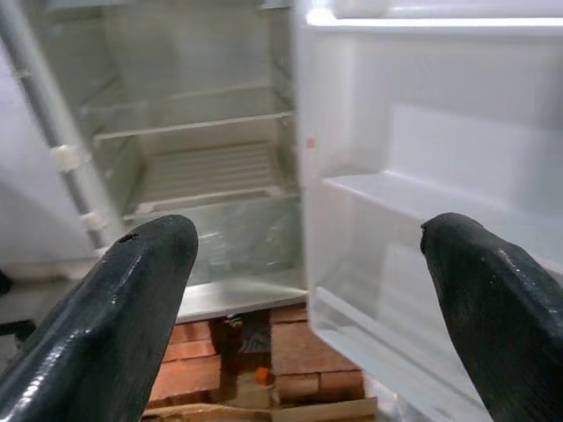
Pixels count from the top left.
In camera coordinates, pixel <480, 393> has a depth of 0.077 metres.
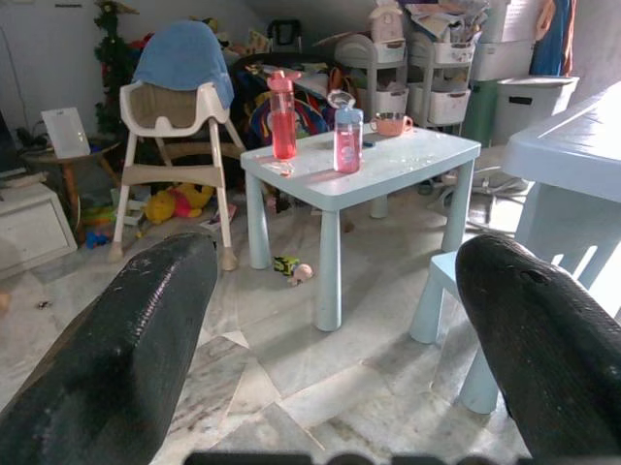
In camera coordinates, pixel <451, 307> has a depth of 1.307 metres.
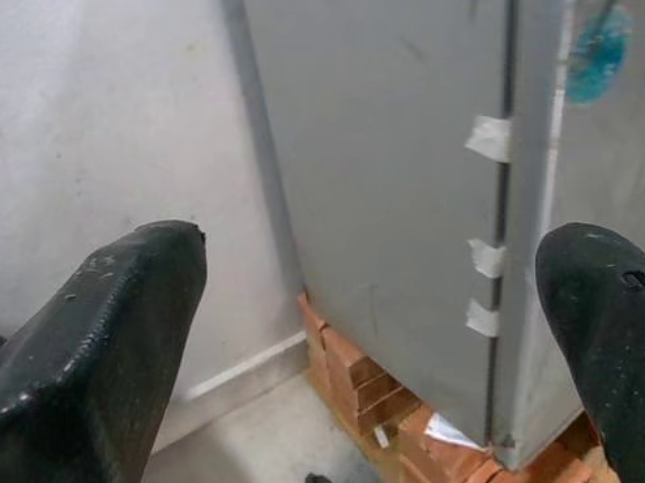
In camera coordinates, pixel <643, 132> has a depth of 0.452 metres.
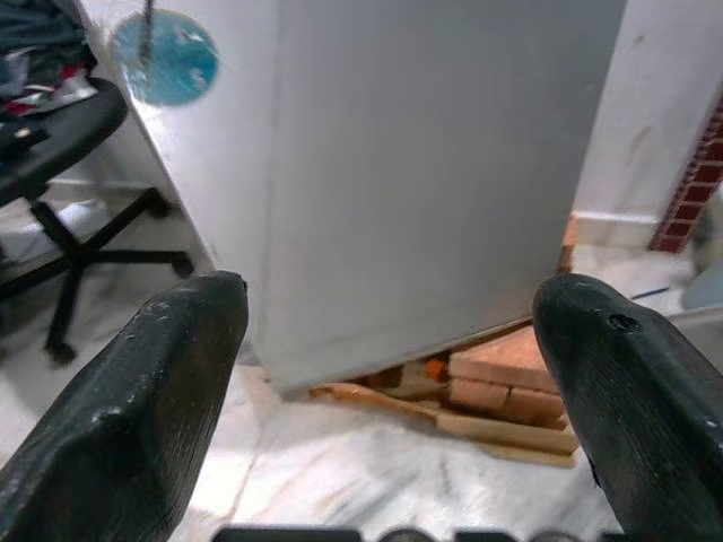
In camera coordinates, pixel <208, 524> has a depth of 0.794 metres.
